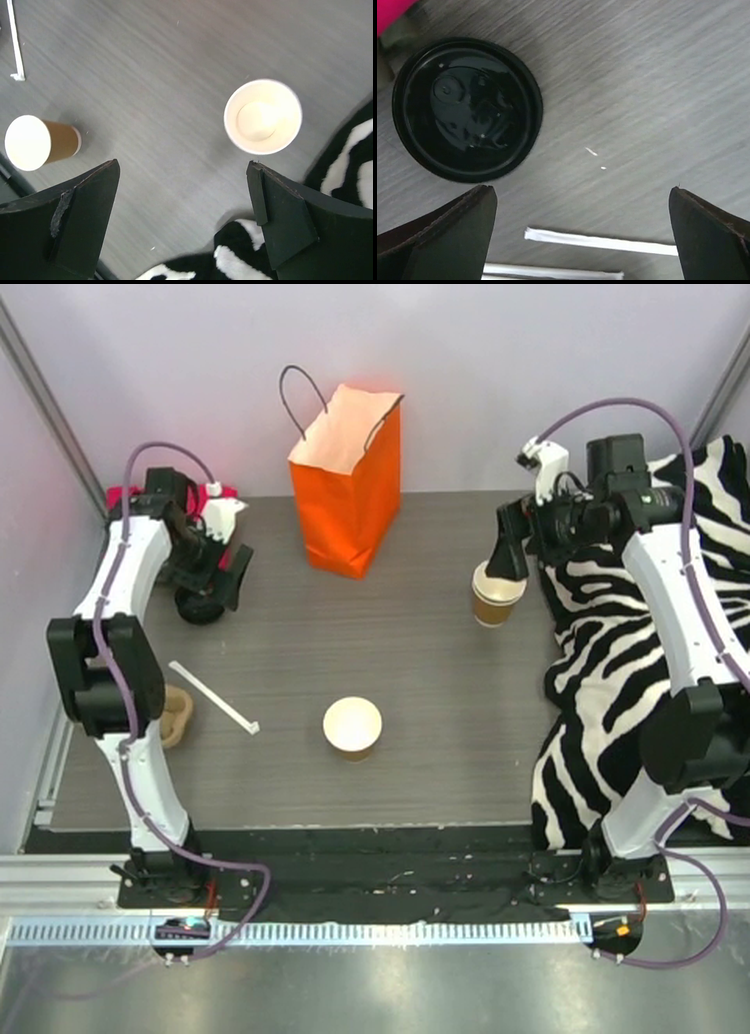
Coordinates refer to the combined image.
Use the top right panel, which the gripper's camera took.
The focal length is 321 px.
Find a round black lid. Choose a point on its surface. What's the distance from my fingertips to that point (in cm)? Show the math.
Where the fingertips would meet: pixel (582, 193), depth ~ 14.9 cm
Round black lid: pixel (468, 108), depth ~ 20.9 cm
Ahead = object depth - fingertip depth = 20.9 - 14.9 = 6.0 cm
Right of the fingertips ~ -7.6 cm
Down from the fingertips ~ -4.8 cm
Distance = sqrt(ahead**2 + right**2 + down**2) = sqrt(6.0**2 + (-7.6)**2 + (-4.8)**2) = 10.8 cm
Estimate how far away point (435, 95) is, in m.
0.20
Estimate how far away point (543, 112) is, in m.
0.24
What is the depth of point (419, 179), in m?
0.26
